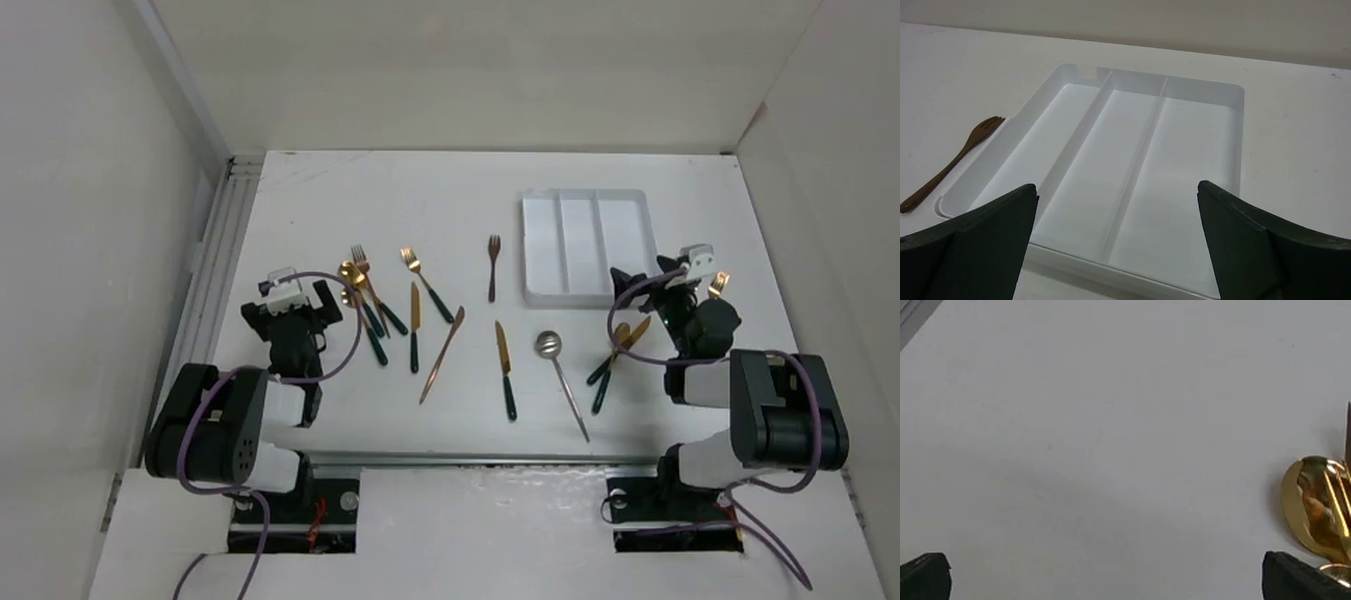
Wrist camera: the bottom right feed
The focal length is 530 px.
- What's the approach distance from the fingertips to the gold spoon seen at (1314, 506)? Tell me briefly.
- Looks like 6.2 centimetres.
- Estimate how far the gold spoon seen at (1314, 506) sits to the left or right of the gripper tips. Tell me briefly.
- Approximately 9.0 centimetres to the right.
